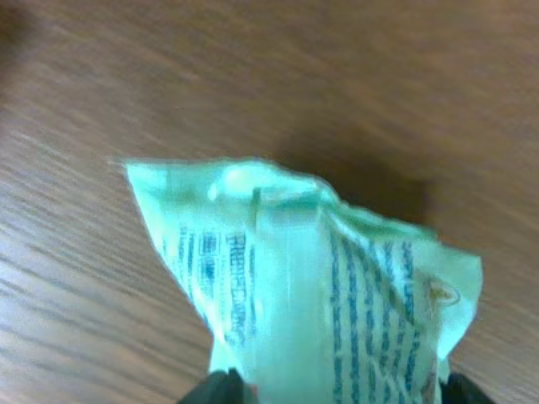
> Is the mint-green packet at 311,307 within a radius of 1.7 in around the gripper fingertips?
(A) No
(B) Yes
B
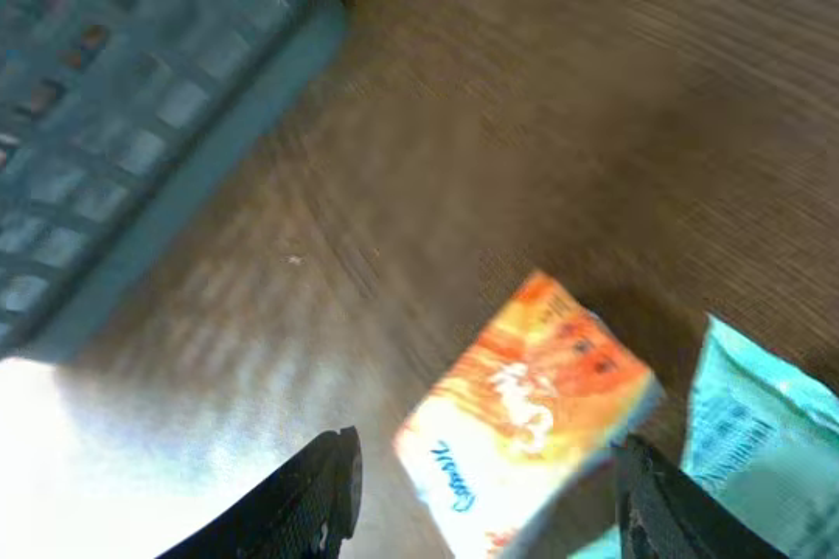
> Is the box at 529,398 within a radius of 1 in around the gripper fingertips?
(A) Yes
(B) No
B
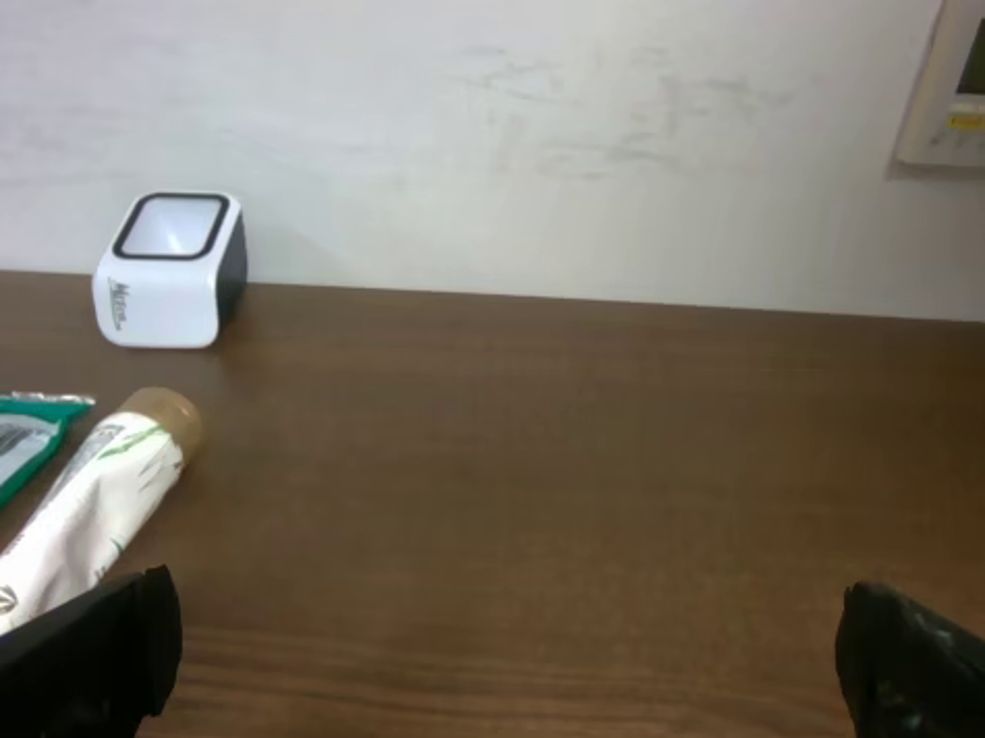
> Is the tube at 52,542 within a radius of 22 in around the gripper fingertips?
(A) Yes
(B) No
A
